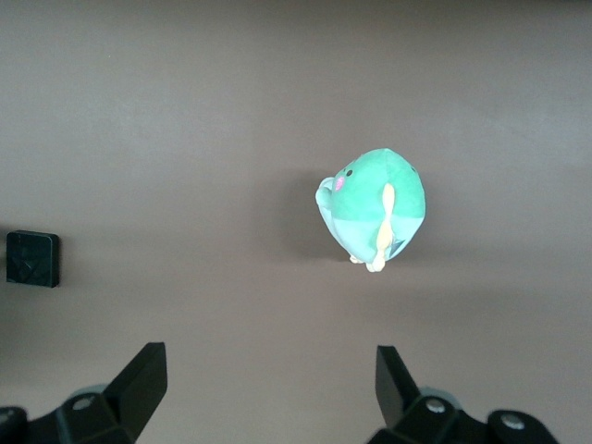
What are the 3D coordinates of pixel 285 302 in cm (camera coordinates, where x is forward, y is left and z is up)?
(56.5, 2.0, -12.4)

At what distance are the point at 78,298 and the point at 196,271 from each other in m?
0.201

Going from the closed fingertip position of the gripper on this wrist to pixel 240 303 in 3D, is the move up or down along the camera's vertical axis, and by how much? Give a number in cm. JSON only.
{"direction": "down", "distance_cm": 6.8}

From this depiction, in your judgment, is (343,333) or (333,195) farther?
(343,333)

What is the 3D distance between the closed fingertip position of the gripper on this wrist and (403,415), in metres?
0.071

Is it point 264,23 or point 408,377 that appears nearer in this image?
point 408,377

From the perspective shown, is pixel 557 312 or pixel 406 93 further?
pixel 557 312

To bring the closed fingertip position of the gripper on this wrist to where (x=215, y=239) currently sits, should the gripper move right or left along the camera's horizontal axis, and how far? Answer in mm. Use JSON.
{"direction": "left", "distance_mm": 117}

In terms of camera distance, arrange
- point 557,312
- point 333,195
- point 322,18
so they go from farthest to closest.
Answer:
point 557,312, point 322,18, point 333,195

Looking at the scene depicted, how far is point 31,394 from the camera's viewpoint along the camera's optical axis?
23.49 inches

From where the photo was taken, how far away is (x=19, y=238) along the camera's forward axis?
549 mm

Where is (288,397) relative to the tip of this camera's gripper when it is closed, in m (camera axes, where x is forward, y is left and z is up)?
(0.421, 0.006, -0.226)

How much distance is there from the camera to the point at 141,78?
0.526 m

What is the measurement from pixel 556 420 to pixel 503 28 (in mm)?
615

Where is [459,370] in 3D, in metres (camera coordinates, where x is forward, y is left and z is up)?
(0.571, -0.259, -0.236)

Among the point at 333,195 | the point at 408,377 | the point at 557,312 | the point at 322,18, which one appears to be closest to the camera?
the point at 408,377

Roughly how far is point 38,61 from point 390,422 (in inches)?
25.88

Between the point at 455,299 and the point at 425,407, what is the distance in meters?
0.503

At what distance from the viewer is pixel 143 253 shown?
56.1 cm

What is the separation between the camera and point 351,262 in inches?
21.83

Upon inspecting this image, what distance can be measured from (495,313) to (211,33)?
0.604m

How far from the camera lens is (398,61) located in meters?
0.515

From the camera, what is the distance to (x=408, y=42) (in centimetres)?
51.1

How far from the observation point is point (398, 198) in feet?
1.182

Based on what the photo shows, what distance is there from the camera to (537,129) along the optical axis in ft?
1.713

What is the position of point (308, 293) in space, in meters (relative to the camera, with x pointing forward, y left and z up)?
(0.562, -0.016, -0.110)

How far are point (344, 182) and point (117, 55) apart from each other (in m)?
0.399
